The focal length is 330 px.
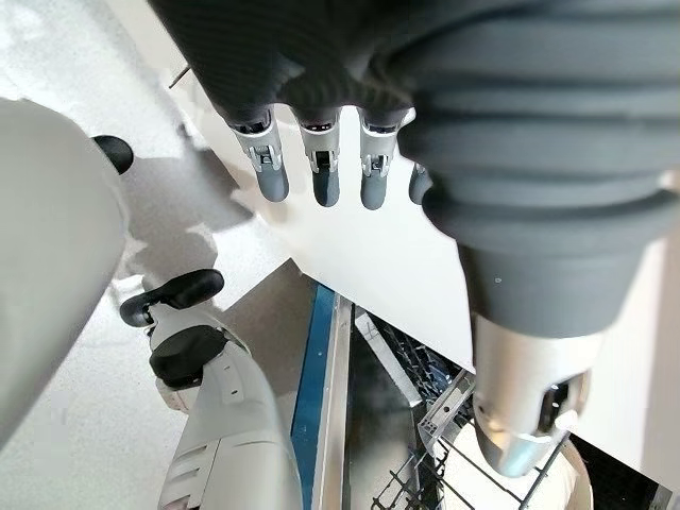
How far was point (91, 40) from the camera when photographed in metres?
0.497

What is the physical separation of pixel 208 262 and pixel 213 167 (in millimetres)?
184

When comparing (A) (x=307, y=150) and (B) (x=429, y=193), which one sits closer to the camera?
(B) (x=429, y=193)

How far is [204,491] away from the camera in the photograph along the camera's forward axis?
0.216 meters

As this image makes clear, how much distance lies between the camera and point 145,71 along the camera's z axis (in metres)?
0.540

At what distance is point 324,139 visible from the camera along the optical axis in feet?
0.474

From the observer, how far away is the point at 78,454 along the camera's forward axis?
0.623 metres

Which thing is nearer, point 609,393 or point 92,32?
point 609,393

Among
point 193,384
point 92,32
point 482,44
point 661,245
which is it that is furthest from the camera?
point 92,32

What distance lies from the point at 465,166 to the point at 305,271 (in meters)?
0.605

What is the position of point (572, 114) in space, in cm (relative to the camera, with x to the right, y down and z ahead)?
(2.9, -2.1, 4.2)

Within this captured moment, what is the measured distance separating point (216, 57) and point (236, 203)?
2.050 feet

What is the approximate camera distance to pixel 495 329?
0.219ft

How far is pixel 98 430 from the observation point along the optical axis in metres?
0.632

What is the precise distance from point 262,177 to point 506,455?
14.5cm

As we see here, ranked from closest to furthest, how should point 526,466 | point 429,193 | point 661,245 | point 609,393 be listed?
point 429,193
point 526,466
point 661,245
point 609,393

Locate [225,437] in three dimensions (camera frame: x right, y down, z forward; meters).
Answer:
(-0.093, 0.124, 0.254)

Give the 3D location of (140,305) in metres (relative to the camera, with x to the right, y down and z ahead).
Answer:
(-0.373, 0.056, 0.598)

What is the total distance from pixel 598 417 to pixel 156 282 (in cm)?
67.8

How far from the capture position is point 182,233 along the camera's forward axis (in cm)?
62.9

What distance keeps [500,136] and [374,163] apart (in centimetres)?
11.7

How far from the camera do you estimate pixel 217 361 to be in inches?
13.53

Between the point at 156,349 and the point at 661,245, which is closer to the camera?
the point at 661,245
